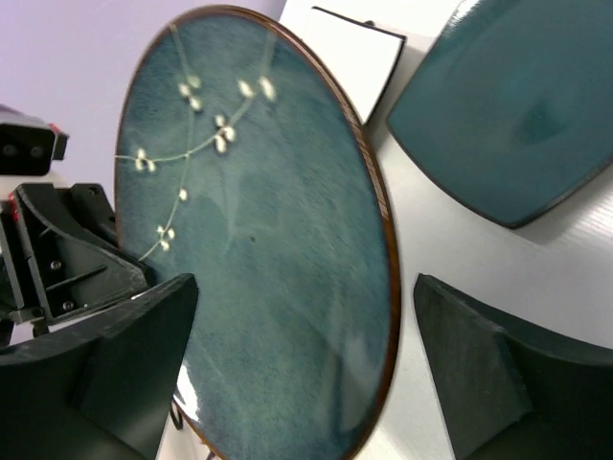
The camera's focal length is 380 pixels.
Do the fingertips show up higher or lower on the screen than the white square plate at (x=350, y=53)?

Lower

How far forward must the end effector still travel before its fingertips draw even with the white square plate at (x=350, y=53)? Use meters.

0.34

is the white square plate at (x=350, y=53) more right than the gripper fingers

Yes

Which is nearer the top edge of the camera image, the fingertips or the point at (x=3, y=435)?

The fingertips

